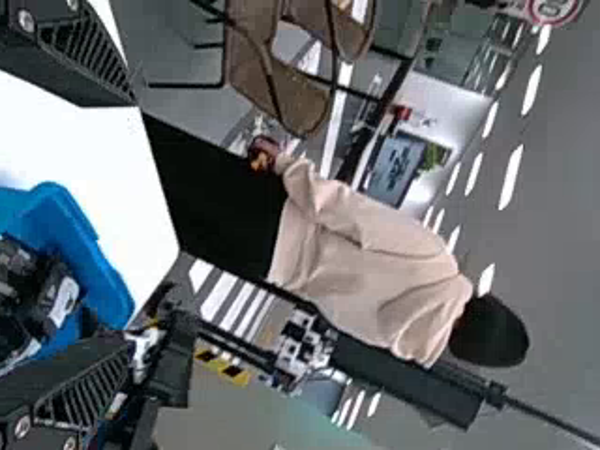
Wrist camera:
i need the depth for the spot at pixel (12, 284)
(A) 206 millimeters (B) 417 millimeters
(B) 417 millimeters
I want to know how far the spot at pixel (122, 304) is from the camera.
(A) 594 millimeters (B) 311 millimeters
(A) 594 millimeters
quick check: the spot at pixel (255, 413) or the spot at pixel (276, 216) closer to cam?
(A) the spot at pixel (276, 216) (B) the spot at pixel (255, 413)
(A) the spot at pixel (276, 216)
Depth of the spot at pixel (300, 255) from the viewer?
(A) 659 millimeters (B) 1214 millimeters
(B) 1214 millimeters
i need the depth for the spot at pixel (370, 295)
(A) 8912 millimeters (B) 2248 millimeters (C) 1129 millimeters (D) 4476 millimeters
(C) 1129 millimeters
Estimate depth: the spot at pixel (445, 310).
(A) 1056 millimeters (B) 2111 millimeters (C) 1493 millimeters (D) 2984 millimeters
(A) 1056 millimeters
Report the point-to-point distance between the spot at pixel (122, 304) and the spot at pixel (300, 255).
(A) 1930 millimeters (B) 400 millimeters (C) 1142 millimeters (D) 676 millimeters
(D) 676 millimeters
